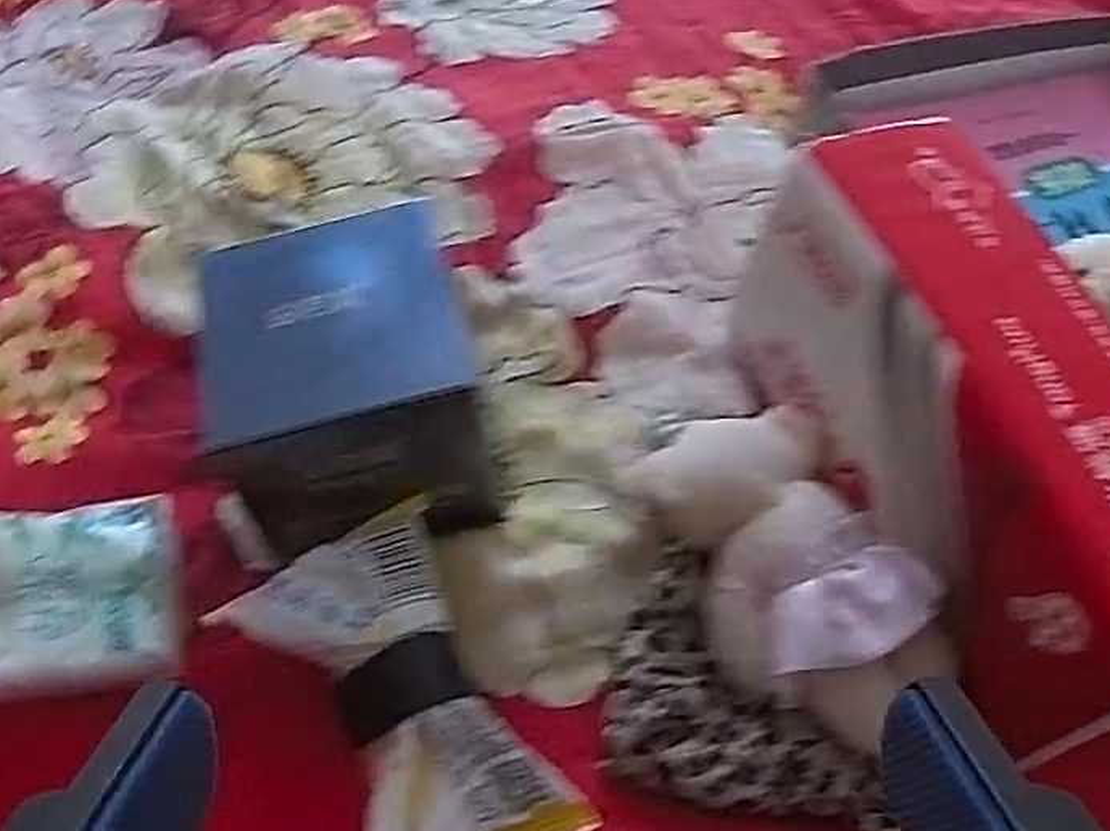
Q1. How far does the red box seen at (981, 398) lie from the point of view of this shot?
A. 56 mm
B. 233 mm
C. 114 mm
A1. B

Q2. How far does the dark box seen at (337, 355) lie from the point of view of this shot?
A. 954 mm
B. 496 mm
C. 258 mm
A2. C

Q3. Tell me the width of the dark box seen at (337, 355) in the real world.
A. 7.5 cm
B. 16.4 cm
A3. A

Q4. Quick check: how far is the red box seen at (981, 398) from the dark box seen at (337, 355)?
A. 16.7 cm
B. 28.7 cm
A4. A

